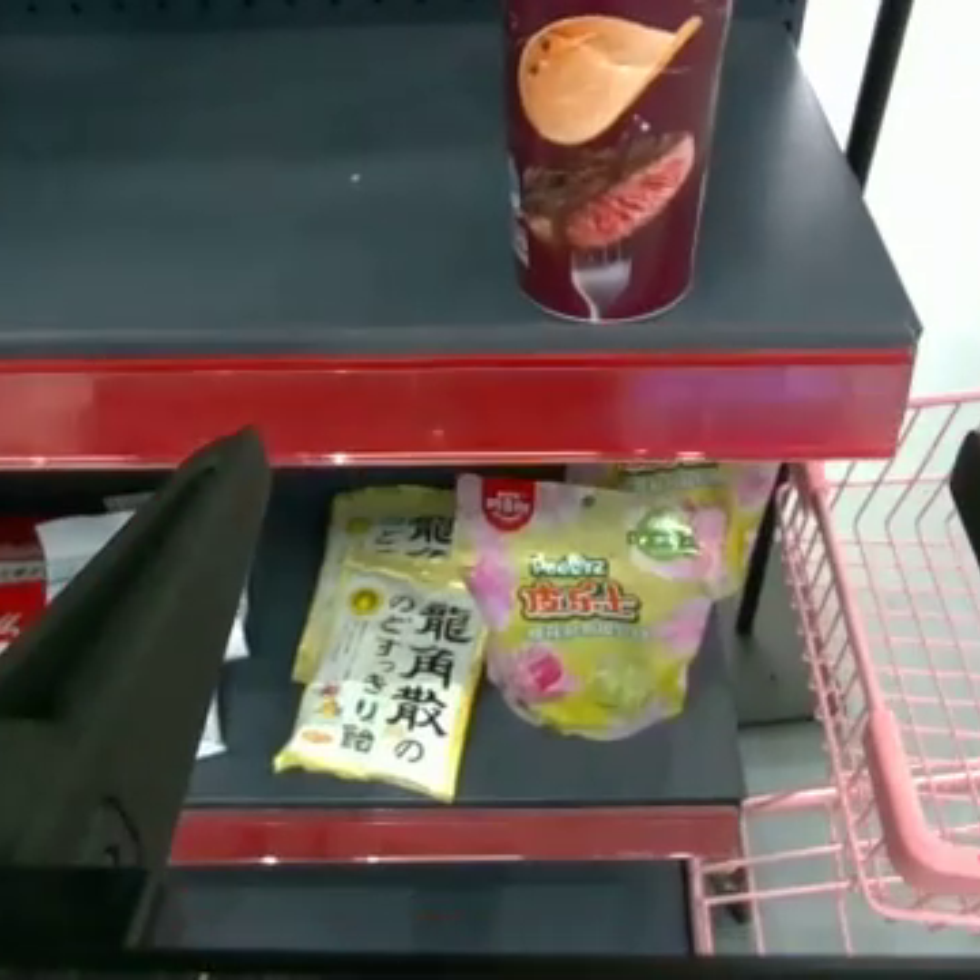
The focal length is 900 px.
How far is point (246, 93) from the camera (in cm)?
45.2
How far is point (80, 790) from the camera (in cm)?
7.5
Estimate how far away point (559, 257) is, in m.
0.30
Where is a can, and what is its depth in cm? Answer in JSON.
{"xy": [611, 58], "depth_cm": 24.4}
